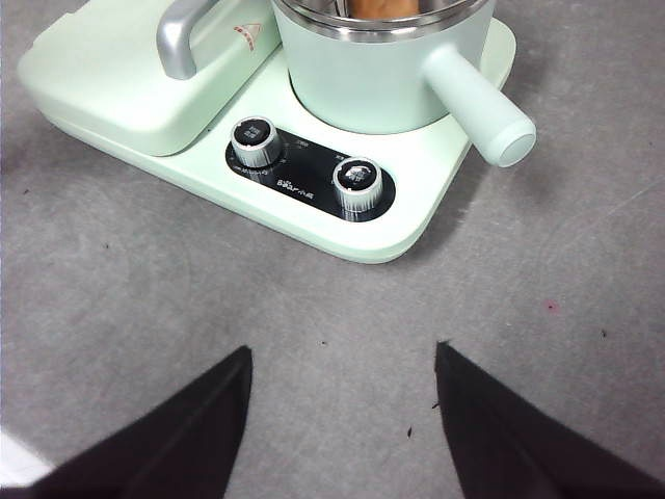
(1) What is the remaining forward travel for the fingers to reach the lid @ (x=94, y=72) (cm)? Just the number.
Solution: 28.3
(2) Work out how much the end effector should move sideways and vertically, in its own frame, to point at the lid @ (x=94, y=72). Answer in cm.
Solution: left by 19.0 / up by 6.7
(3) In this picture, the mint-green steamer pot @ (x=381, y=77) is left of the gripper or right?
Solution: right
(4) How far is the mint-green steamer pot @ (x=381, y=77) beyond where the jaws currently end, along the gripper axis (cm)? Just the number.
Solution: 22.0
